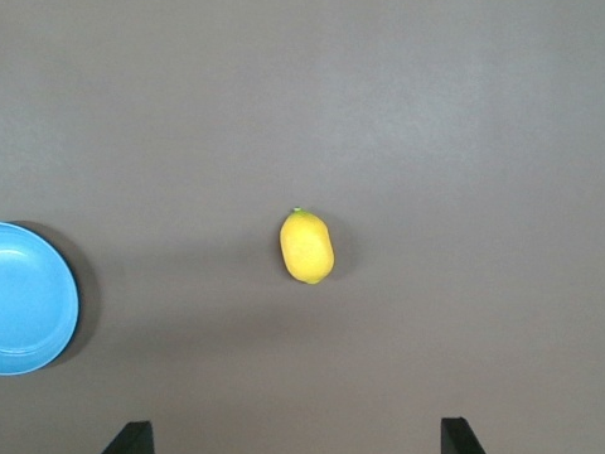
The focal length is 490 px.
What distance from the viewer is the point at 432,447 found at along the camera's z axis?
634mm

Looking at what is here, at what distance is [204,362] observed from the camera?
64.1 centimetres

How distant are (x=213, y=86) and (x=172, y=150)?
9.4 cm

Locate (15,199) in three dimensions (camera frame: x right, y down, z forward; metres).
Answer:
(-0.360, -0.034, 0.634)

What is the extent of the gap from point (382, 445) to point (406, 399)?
0.241ft

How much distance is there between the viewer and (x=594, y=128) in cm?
58.0

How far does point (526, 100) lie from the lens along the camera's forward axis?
0.582 metres

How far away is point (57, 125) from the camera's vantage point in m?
0.622

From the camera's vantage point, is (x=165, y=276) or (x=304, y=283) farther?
(x=165, y=276)

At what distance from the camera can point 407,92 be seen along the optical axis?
590mm

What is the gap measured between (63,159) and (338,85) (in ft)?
1.157

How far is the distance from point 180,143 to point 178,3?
164 millimetres

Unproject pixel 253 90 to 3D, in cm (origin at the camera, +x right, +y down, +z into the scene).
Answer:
(-5.8, -16.5, 60.2)

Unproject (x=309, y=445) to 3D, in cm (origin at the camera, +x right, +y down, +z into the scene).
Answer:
(0.9, 29.5, 64.4)

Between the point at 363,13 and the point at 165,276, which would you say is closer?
the point at 363,13

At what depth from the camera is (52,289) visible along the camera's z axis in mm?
630

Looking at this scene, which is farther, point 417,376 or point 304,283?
point 417,376

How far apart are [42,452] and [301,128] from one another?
1.835 ft

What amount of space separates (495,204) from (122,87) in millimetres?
481

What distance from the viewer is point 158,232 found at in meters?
0.628

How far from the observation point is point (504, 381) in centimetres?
61.9
